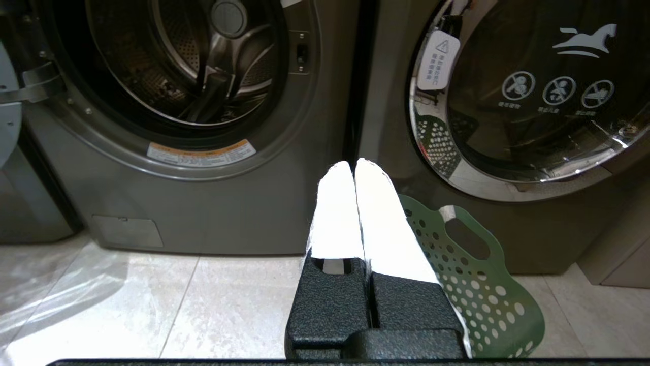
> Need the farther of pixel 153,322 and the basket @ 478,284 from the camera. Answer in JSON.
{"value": "pixel 153,322"}
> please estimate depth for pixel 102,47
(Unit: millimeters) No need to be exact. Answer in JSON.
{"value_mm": 712}
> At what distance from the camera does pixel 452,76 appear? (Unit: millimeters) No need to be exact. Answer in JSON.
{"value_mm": 572}
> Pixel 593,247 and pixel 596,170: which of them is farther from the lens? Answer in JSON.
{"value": "pixel 593,247"}
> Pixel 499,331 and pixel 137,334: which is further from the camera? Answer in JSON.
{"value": "pixel 137,334"}
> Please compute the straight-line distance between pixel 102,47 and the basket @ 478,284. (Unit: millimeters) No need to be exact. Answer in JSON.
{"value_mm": 918}
